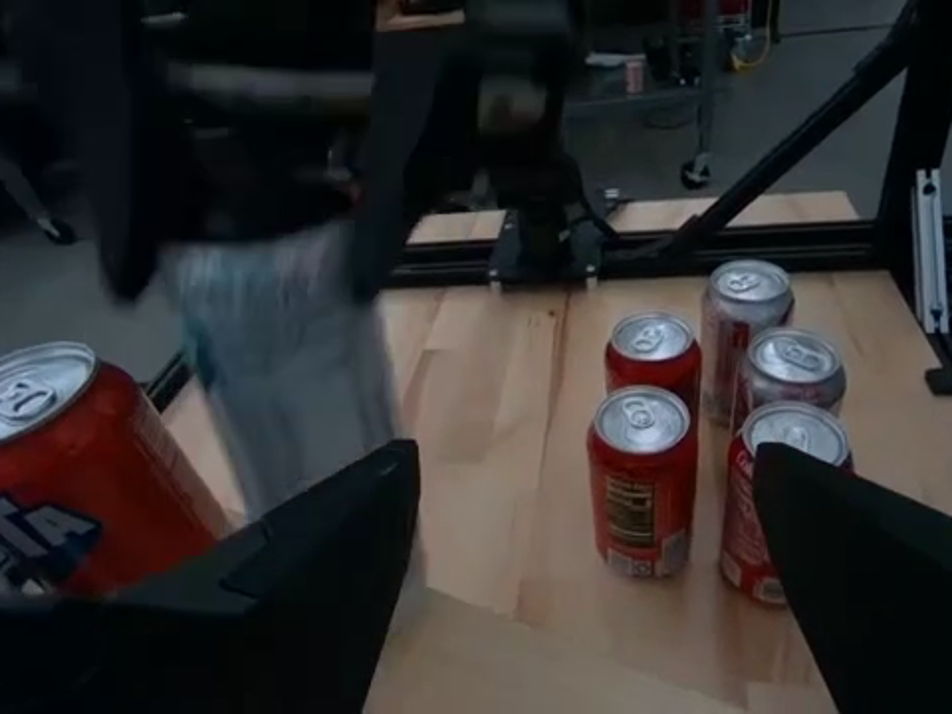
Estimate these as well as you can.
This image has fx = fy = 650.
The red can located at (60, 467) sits 19.1cm from the gripper's fingertips.
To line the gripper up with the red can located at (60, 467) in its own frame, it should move 16.4cm left and 4.7cm down.
